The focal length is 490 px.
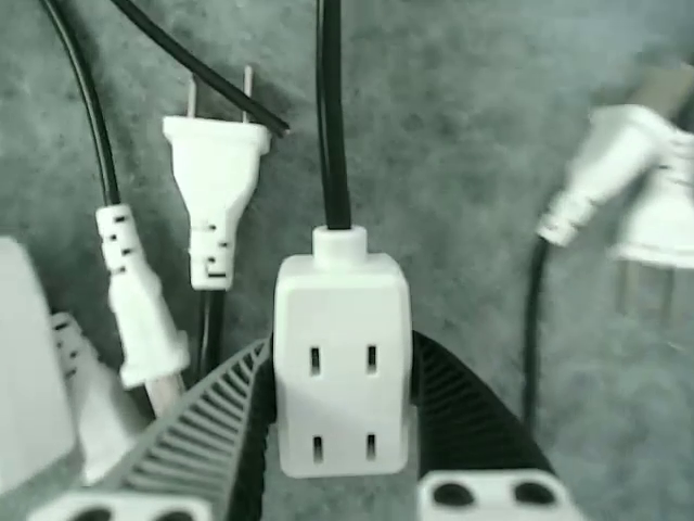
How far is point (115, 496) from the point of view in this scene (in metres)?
0.071

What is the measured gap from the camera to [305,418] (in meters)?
0.105

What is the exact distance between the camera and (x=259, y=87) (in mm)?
113

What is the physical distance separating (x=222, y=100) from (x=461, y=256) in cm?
7.0

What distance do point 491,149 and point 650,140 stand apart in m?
0.040

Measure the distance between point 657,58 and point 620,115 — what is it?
1.6 centimetres

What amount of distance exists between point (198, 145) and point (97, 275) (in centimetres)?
4.0

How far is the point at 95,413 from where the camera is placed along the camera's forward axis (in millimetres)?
112

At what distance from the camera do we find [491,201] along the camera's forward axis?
0.125m

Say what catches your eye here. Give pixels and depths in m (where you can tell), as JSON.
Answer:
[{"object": "white two-prong plug", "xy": [215, 179], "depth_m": 0.109}, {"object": "white outlet socket", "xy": [342, 309]}]

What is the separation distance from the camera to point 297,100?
115 millimetres

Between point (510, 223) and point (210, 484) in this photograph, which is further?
point (510, 223)

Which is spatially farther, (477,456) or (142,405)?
(142,405)

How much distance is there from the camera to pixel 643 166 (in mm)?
128

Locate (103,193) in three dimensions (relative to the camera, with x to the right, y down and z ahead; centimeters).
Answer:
(-5.2, -1.4, 11.1)

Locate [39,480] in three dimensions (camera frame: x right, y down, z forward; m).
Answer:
(-0.073, 0.056, 0.122)

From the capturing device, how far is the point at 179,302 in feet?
0.398
